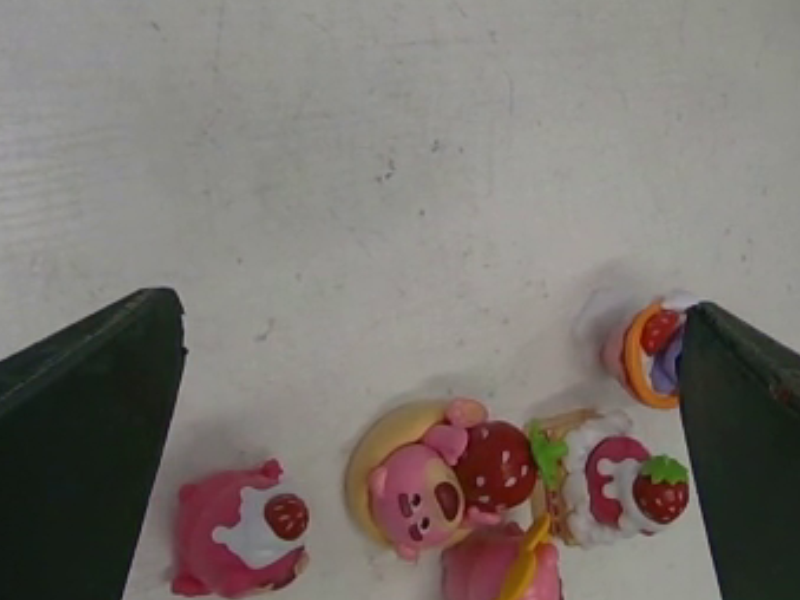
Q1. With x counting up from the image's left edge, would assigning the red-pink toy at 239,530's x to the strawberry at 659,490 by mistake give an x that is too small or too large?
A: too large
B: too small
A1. B: too small

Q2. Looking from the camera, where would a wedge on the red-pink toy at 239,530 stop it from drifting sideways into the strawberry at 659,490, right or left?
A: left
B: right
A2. B: right

